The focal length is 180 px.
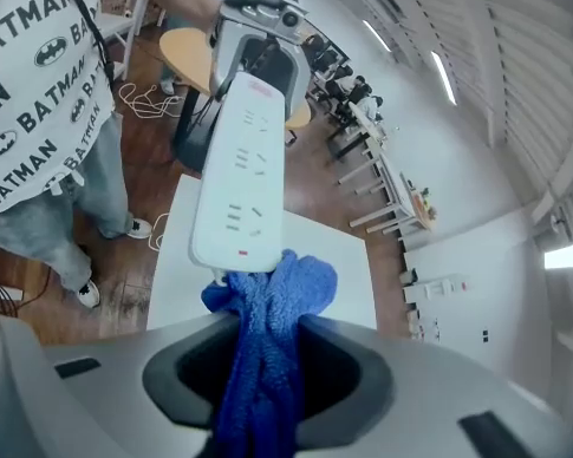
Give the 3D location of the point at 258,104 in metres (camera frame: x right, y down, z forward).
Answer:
(-0.021, -0.100, 0.123)

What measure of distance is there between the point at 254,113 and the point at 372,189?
4.043 metres

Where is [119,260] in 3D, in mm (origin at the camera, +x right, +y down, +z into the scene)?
(-912, 186, 734)

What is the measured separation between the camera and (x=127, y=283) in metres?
0.730

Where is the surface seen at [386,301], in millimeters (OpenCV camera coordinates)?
(1649, 1186, 2636)

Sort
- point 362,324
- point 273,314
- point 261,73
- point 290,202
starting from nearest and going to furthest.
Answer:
point 273,314, point 261,73, point 362,324, point 290,202

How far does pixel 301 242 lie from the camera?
0.544 metres

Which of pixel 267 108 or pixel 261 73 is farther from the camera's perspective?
pixel 261 73

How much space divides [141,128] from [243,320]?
160.0 centimetres

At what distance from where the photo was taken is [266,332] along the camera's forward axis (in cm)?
9.0

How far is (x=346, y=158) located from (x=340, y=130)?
23.57 inches

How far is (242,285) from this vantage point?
101 mm

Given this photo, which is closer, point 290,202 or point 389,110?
point 290,202

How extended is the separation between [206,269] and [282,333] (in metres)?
0.292

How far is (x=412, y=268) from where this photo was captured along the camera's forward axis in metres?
3.312

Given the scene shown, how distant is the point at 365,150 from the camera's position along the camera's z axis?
440.0 centimetres

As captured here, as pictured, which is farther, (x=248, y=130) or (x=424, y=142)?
(x=424, y=142)

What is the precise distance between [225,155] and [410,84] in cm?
611.0

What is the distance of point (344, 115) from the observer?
12.110 feet

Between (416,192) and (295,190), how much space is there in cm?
269.9

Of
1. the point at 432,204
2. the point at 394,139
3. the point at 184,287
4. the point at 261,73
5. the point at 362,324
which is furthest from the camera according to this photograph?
the point at 394,139

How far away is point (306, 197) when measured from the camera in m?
2.063

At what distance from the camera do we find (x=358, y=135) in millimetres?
3845
